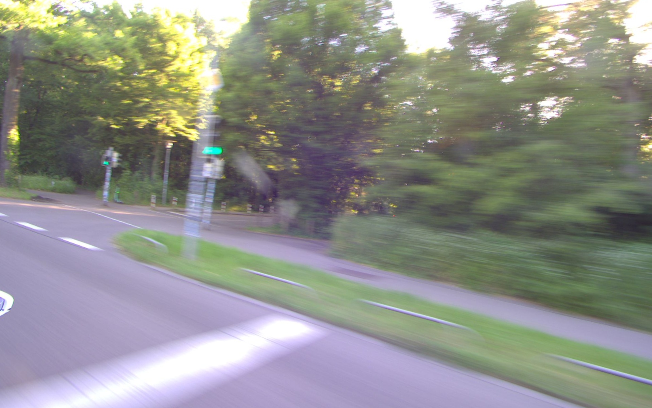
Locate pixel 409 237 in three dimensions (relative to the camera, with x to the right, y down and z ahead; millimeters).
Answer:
(2257, 655, 9224)

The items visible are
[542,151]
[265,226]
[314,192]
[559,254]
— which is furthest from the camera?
[265,226]

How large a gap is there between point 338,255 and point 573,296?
243 inches

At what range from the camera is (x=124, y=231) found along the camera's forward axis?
11.1 m

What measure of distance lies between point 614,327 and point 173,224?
50.4 feet

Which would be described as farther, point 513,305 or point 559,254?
point 559,254

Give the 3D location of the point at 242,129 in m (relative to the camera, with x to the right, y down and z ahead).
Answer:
(-3.92, -3.72, 15.48)

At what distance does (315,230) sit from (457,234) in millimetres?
8878

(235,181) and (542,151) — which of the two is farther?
(235,181)

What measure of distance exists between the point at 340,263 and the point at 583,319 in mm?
5648

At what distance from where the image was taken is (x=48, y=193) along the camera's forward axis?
2215 centimetres

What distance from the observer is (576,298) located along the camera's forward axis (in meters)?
6.92

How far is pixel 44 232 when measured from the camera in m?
8.95

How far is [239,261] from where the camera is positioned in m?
7.70

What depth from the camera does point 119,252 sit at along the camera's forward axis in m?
7.76

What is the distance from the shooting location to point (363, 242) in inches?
394

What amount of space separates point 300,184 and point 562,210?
13409 mm

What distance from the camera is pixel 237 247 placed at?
10438 mm

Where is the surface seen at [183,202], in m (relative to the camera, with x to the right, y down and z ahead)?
(-11.04, -0.78, 25.66)

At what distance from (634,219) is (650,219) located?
1.69 ft

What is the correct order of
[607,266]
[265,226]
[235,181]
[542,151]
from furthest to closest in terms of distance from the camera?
[235,181] > [265,226] > [542,151] > [607,266]

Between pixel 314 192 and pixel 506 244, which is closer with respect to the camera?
pixel 506 244

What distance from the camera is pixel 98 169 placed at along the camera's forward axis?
35633 mm
